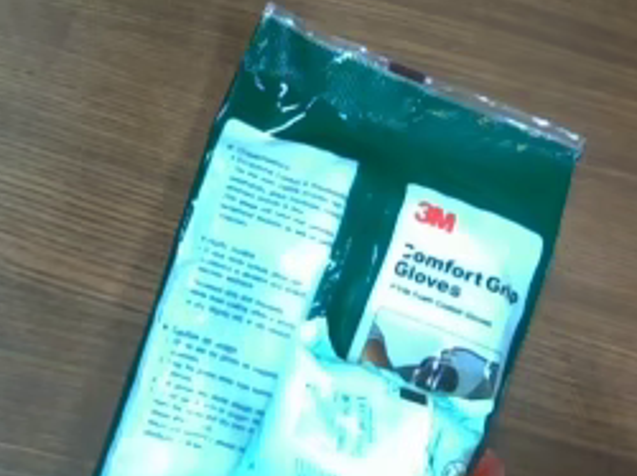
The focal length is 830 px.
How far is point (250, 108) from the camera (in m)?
0.307
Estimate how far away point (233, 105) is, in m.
0.308
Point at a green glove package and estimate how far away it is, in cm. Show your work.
Location: (378, 197)
Opposite edges: (159, 300), (489, 413)
Size in pixels = √((489 - 159)² + (413 - 300)²) = 349 px
Physical size ≈ 12.5 cm
Distance from the camera = focal length × physical size / size in pixels = 830 × 12.5 / 349 = 29.7 cm
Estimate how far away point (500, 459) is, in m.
0.313
